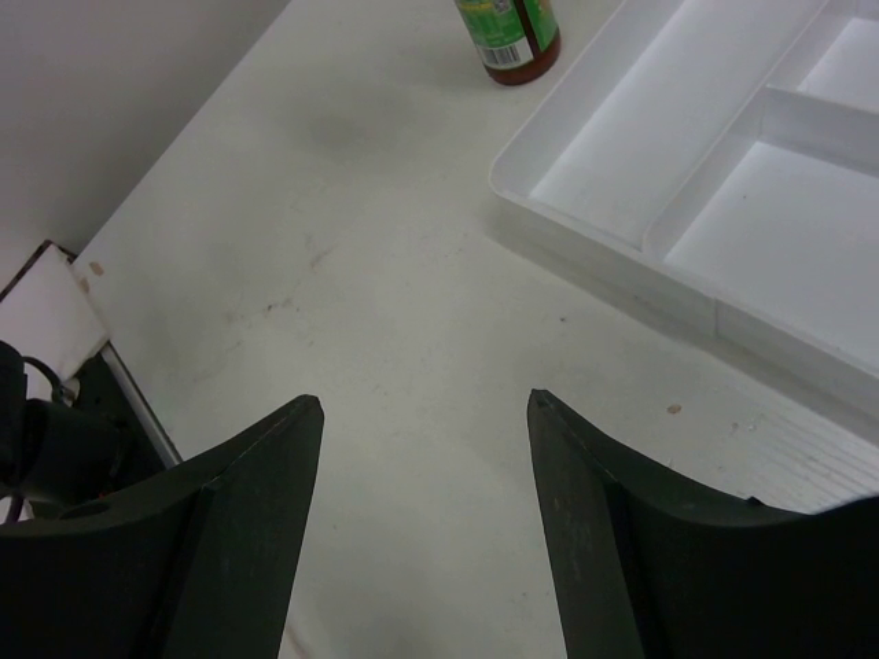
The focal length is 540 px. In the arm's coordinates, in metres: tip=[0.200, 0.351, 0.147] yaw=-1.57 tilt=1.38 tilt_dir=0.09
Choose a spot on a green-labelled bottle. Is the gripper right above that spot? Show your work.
Green-labelled bottle: pixel (512, 35)
Spot straight below the gripper: (550, 490)
Offset right in the picture ≈ 0.018 m (as if seen from straight overhead; perspective puts the point's pixel left of the landing spot)
Offset up in the picture ≈ 0.260 m
Picture right, in the arm's axes = (cos(yaw), sin(yaw)) = (cos(-1.57), sin(-1.57)) = (0.001, -1.000)
Picture up, in the arm's axes = (-sin(yaw), cos(yaw)) = (1.000, 0.001)
Move = offset right × picture right + offset up × picture up = 0.018 × (0.001, -1.000) + 0.260 × (1.000, 0.001) = (0.260, -0.018) m
Goal = tip + move = (0.200, 0.351) + (0.260, -0.018) = (0.460, 0.333) m
Distance to move = √(0.260² + (-0.018)²) = 0.261 m
Lined up (within 0.02 m)? 0.261 ≥ 0.02, so no
